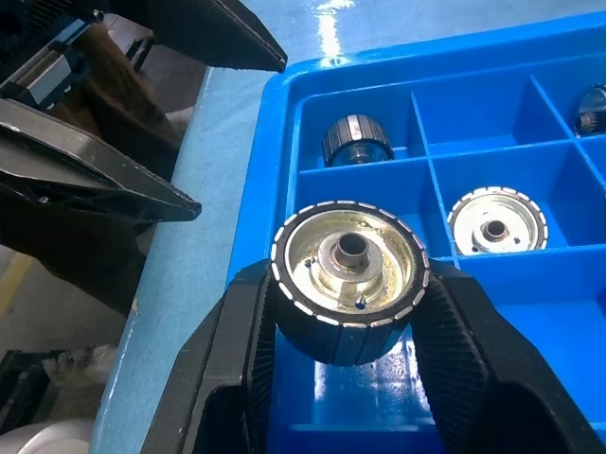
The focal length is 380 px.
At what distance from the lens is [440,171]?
169 millimetres

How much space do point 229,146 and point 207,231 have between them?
7.4cm

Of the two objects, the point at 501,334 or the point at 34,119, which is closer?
the point at 501,334

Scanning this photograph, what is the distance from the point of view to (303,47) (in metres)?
0.330

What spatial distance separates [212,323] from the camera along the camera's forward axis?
7.2 centimetres

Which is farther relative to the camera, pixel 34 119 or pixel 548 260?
pixel 548 260

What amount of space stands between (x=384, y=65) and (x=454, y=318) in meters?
0.144

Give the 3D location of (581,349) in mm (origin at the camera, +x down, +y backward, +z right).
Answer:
(49, -140, 110)

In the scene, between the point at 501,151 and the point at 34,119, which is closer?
the point at 34,119

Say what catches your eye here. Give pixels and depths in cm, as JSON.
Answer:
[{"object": "metal roller", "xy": [348, 274], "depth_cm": 8.4}]

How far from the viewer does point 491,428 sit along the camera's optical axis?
64 millimetres

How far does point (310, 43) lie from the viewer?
33.1 cm

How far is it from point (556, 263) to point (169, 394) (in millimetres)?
136

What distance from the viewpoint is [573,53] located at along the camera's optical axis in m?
0.171

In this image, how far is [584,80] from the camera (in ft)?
0.580

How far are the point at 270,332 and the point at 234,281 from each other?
0.014 meters

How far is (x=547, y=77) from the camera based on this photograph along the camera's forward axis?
7.02 inches

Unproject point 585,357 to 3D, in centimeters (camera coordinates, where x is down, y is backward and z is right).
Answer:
(5.1, -13.9, 11.0)
